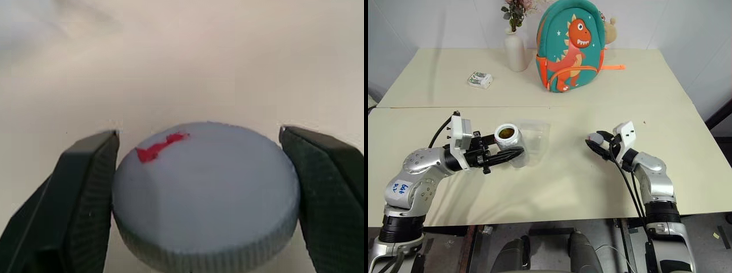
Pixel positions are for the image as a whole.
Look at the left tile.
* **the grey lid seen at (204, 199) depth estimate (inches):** 3.1
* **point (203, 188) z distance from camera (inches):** 3.2
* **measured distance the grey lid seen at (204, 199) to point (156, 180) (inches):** 0.5
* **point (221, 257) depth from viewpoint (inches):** 2.7
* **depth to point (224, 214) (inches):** 3.0
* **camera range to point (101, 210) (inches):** 3.0
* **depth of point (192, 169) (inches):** 3.4
